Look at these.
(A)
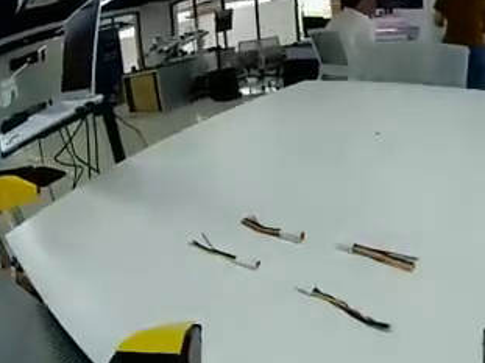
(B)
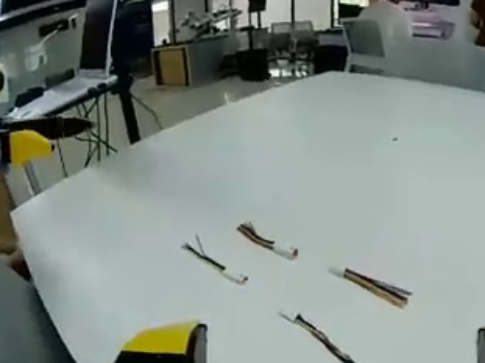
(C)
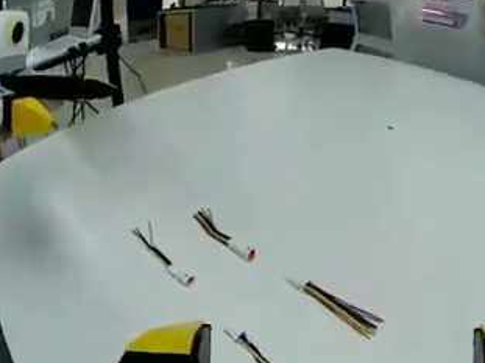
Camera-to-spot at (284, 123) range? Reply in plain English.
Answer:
The camera is separated from the spot at (284, 123) by 533 mm.
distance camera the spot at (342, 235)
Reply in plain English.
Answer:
Looking through the camera, the spot at (342, 235) is about 300 mm away.
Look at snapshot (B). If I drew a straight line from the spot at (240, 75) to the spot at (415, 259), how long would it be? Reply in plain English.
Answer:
The distance of the spot at (240, 75) from the spot at (415, 259) is about 5088 mm.
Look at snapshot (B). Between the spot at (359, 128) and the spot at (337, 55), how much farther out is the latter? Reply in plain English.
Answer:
Taking the spot at (359, 128) as the reference, the spot at (337, 55) is farther away by 3483 mm.
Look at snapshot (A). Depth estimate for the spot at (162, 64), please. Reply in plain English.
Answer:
Seen from the camera, the spot at (162, 64) lies at a depth of 4860 mm.
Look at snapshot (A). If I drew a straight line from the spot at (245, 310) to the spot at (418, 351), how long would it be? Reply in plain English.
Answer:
distance from the spot at (245, 310) to the spot at (418, 351) is roughly 147 mm
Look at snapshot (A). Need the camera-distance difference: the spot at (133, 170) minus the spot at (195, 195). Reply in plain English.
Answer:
Along the optical axis, the spot at (133, 170) is offset behind the spot at (195, 195) by 168 mm.
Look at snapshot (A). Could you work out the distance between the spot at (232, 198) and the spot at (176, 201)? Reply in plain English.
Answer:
As the crow flies, the spot at (232, 198) to the spot at (176, 201) is 90 mm.
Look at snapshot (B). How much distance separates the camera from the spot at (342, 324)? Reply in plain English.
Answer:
The spot at (342, 324) is at a depth of 245 mm.
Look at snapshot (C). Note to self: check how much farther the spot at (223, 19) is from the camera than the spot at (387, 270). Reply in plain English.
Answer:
The spot at (223, 19) is farther from the camera than the spot at (387, 270) by 4486 mm.
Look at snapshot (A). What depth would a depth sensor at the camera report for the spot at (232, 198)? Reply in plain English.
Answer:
From the lens, the spot at (232, 198) is about 466 mm away.
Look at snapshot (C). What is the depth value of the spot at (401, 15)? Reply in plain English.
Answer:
The spot at (401, 15) lies at roughly 1905 mm from the camera.
